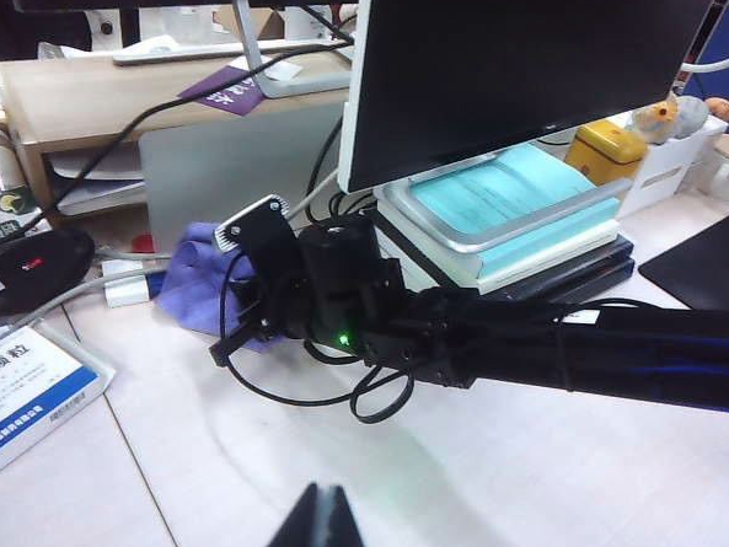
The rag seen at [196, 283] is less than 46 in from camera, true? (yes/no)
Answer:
Yes.
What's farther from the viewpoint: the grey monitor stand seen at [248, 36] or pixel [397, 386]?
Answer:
Farther: the grey monitor stand seen at [248, 36]
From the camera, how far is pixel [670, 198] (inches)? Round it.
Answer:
36 in or so.
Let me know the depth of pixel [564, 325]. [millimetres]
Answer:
357 mm from the camera.
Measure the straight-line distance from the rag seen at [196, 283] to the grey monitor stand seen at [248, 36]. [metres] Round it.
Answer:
Around 0.32 m, point to point.
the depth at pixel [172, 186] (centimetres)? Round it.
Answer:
The depth is 57 cm.
